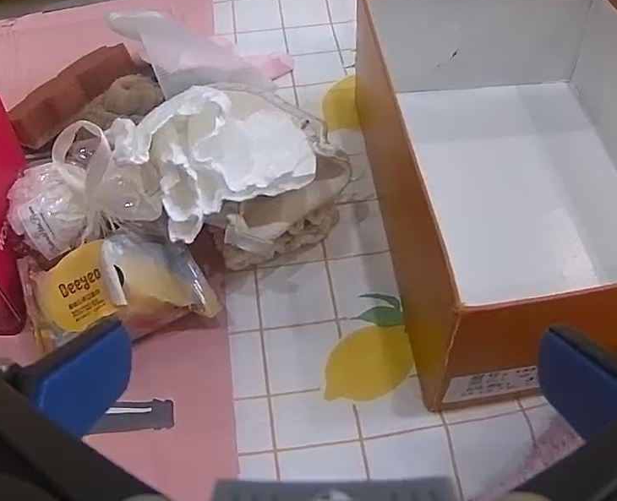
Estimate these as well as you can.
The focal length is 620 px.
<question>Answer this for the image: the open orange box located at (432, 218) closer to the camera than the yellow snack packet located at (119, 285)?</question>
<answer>yes</answer>
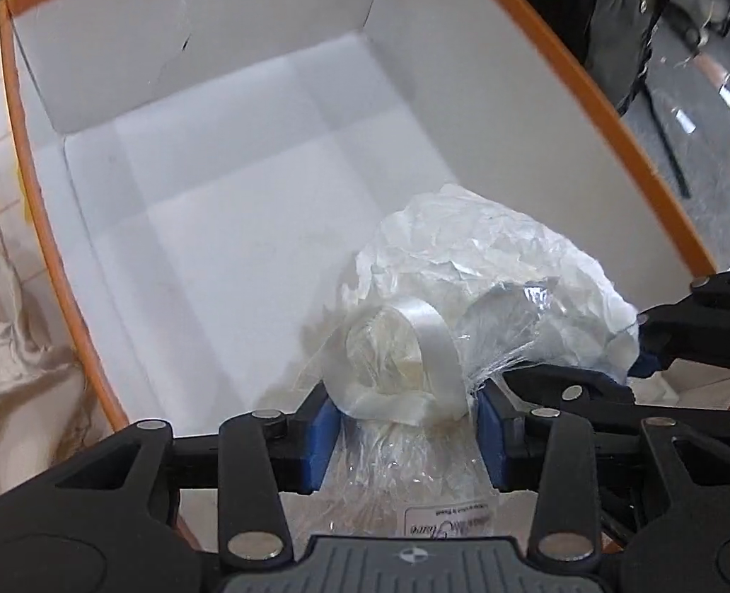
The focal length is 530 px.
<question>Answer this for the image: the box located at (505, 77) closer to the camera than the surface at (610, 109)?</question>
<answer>no</answer>
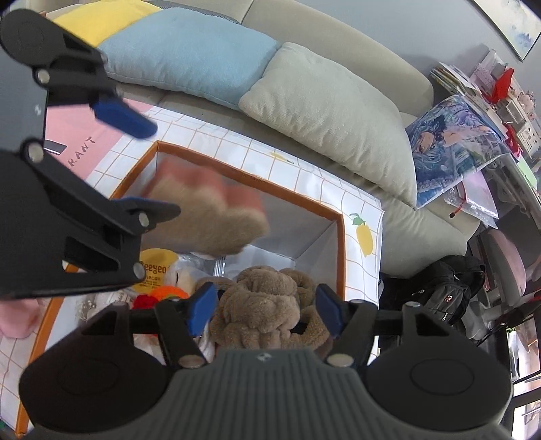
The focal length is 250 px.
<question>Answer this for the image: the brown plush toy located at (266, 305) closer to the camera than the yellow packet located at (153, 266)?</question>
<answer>yes</answer>
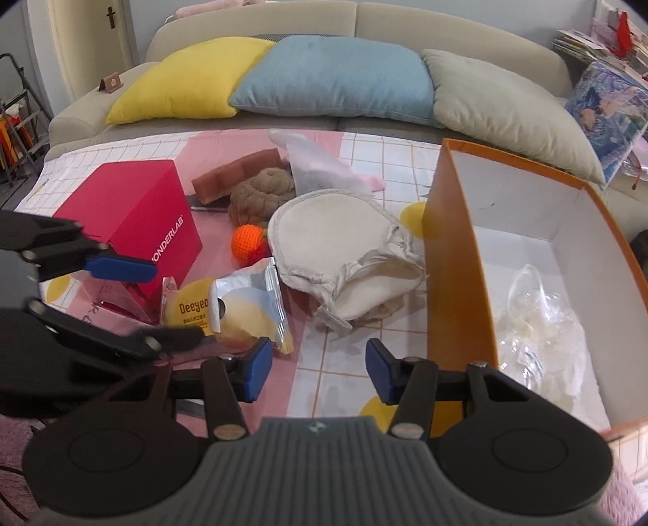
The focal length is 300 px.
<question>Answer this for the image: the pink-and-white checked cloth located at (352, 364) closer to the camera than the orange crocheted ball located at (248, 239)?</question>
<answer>yes</answer>
